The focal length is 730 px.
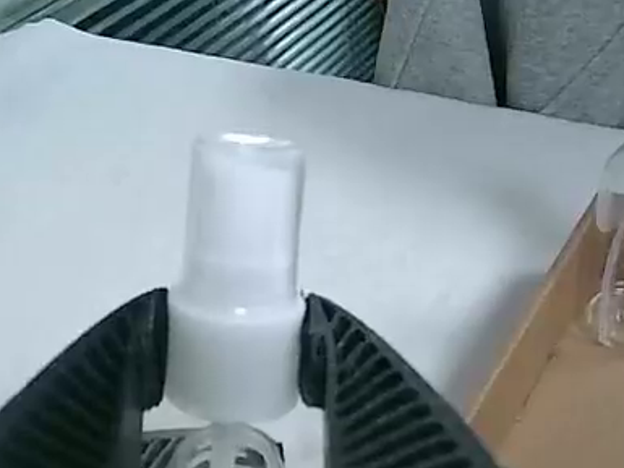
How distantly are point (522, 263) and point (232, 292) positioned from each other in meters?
0.307

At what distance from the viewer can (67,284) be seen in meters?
0.448

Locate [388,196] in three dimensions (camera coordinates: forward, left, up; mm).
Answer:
(471, -49, 24)

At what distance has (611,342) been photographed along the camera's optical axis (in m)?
0.340

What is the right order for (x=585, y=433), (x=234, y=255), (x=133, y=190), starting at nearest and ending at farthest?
(x=234, y=255) < (x=585, y=433) < (x=133, y=190)

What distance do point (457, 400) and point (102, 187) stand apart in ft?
1.034

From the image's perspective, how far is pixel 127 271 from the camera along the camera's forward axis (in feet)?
1.473

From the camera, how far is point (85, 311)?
0.424 metres

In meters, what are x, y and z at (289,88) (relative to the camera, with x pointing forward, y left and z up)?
(0.615, 0.019, 0.123)

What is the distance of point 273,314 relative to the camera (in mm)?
126

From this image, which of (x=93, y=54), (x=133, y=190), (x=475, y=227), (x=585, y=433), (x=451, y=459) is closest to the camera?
(x=451, y=459)

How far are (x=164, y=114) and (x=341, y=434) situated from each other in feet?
1.787

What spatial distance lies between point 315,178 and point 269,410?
1.235 ft

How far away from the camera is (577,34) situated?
458 millimetres

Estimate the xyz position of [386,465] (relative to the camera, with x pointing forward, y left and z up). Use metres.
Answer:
(0.095, -0.010, -0.030)

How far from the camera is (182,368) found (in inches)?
5.08

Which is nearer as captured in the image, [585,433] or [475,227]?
[585,433]

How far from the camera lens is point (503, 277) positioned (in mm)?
397

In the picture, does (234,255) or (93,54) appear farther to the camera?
(93,54)

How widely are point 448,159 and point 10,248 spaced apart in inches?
11.87

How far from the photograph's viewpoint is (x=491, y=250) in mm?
415

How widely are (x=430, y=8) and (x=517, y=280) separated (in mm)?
219

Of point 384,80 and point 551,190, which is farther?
point 384,80
